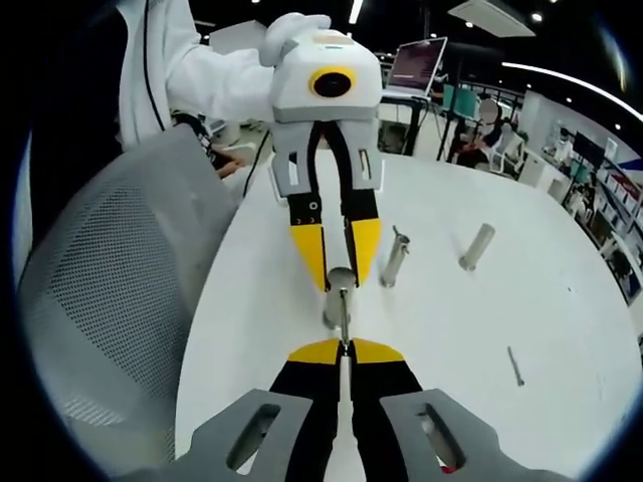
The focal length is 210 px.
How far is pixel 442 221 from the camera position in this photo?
31.5 cm

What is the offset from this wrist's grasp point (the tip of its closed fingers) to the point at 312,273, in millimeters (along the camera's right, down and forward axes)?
(-19, -43, 14)

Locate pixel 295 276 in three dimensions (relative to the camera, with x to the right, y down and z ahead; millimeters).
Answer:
(-42, 34, 222)

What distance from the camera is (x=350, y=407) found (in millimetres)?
129

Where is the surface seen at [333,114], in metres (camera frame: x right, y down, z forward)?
(-0.002, -0.093, 0.132)

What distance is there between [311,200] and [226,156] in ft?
3.10

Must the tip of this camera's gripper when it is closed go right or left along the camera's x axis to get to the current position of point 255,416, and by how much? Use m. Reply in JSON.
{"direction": "left", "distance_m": 0.027}

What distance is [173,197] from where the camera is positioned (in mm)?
196

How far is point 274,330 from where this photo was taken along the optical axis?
175mm

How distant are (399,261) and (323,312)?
86mm

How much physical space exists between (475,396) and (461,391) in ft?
0.06

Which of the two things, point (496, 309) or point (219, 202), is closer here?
point (496, 309)

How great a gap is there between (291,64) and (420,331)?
0.23m

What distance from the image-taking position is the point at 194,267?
0.708 ft

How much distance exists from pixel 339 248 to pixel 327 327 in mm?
104

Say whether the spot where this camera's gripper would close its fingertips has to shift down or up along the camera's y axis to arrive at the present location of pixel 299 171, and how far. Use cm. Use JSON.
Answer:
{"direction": "up", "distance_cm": 11.3}

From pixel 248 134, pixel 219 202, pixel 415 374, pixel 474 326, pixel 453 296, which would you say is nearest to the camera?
pixel 415 374

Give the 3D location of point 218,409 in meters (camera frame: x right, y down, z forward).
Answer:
(-0.094, 0.133, 0.113)

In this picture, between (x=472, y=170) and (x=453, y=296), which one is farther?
(x=472, y=170)

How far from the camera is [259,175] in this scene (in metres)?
0.40

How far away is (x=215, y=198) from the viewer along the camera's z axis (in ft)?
0.88

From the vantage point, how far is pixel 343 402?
5.20 inches

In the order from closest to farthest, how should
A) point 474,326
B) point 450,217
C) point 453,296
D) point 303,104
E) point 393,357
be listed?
point 393,357 → point 303,104 → point 474,326 → point 453,296 → point 450,217

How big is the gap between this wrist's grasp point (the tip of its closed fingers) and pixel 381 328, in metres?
0.07

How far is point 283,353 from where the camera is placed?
160 mm

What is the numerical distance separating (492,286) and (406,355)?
16.1cm

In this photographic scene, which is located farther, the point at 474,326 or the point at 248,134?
the point at 248,134
